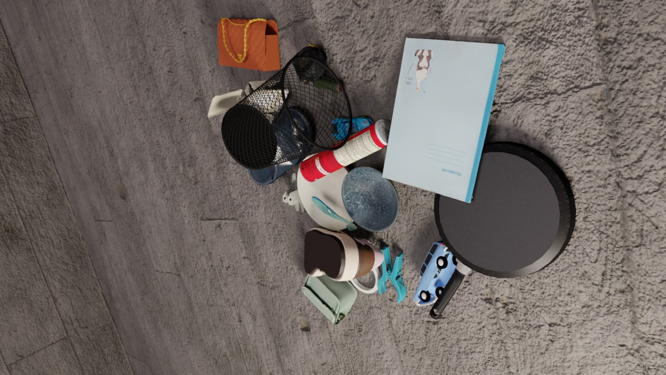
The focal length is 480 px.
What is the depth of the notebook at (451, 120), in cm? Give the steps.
Edges: (455, 40), (423, 189)
Actual size parallel to the image plane ≈ 25.8 cm
Size in the image = √((455 − 423)² + (189 − 40)²) = 152 px
Distance = focal length × actual size / size in the image = 480 × 25.8 / 152 = 81.5 cm
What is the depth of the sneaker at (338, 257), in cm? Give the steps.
Edges: (304, 242), (383, 260)
Actual size parallel to the image plane ≈ 18.3 cm
Size in the image = √((383 − 304)² + (260 − 242)²) = 81 px
Distance = focal length × actual size / size in the image = 480 × 18.3 / 81 = 108.4 cm
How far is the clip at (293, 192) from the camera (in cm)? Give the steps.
Edges: (293, 173), (302, 212)
Actual size parallel to the image plane ≈ 9.6 cm
Size in the image = √((302 − 293)² + (212 − 173)²) = 40 px
Distance = focal length × actual size / size in the image = 480 × 9.6 / 40 = 115.2 cm
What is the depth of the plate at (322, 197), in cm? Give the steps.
Edges: (341, 168), (341, 230)
Actual size parallel to the image plane ≈ 14.1 cm
Size in the image = 230 − 168 = 62 px
Distance = focal length × actual size / size in the image = 480 × 14.1 / 62 = 109.2 cm
